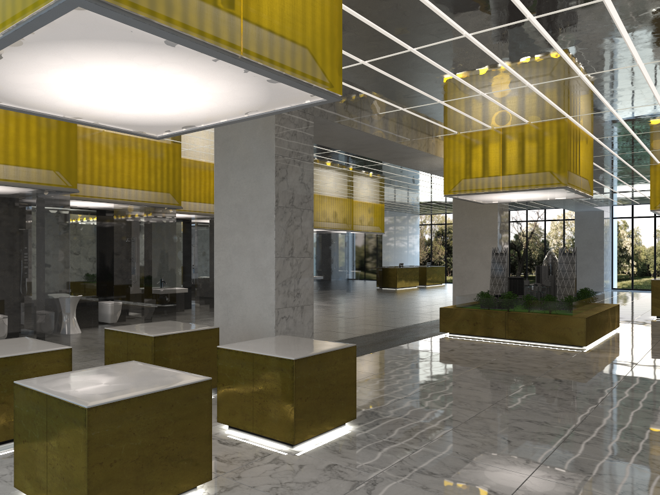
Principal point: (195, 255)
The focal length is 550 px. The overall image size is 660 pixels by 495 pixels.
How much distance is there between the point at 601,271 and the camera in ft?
120

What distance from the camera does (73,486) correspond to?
473 centimetres

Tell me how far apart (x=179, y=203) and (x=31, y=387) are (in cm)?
1253

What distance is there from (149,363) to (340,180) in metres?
19.6

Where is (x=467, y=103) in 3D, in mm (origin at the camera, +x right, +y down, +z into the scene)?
(6238, -3498, 12623)

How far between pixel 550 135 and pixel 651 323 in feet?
33.7

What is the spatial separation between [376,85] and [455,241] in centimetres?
1246

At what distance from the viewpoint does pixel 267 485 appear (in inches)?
227

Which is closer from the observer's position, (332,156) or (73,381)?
(73,381)

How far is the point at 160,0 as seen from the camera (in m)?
4.16

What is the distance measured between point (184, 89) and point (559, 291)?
1555 cm

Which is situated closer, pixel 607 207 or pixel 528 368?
pixel 528 368

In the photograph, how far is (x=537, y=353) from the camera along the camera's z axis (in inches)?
533

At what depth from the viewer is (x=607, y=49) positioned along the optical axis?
931 centimetres

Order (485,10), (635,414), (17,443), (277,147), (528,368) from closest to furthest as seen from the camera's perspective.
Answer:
(17,443), (485,10), (635,414), (277,147), (528,368)

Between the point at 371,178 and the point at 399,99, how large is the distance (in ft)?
43.3

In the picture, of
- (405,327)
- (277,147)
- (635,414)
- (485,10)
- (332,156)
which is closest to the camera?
(485,10)

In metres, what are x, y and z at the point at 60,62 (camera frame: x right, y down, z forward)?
(-1.22, -1.74, 4.95)

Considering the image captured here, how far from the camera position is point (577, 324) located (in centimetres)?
1411

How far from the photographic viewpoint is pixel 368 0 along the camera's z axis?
296 inches

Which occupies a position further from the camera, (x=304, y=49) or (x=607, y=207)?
(x=607, y=207)

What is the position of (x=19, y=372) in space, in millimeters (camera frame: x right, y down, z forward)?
(-2249, 1480, 6958)

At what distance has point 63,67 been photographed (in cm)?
509
